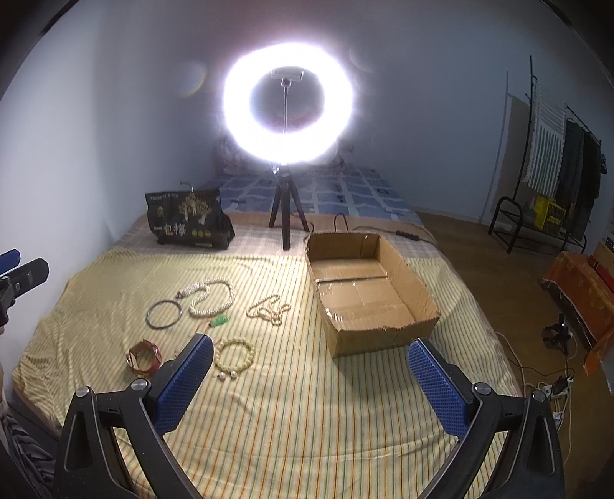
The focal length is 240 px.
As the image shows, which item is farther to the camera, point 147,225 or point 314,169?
point 314,169

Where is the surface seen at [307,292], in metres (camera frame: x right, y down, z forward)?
(-0.002, 0.046, 0.426)

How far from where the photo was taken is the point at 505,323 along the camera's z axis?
2.598 ft

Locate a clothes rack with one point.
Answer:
(553,169)

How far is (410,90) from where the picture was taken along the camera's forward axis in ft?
4.139

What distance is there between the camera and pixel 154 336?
0.315 m

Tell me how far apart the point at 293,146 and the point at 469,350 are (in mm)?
531

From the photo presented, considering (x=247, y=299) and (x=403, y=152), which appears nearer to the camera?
(x=247, y=299)

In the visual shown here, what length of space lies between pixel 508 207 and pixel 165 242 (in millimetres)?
2447

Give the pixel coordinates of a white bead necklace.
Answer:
[211, 298]

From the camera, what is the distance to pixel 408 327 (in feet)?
0.929

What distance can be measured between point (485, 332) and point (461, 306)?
7.7 cm

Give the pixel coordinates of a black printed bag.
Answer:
(188, 225)

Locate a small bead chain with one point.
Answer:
[269,307]

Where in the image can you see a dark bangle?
(164, 314)

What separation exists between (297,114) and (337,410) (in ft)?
1.763

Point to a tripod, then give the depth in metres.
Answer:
(286, 111), 0.430 metres

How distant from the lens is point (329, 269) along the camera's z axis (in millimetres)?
478

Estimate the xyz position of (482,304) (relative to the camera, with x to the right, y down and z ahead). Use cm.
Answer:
(84.5, 18.3, 91.5)

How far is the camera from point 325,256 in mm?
507

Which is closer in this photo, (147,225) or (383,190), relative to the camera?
(147,225)

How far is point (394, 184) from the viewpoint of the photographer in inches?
68.24

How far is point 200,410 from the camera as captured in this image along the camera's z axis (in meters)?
0.230
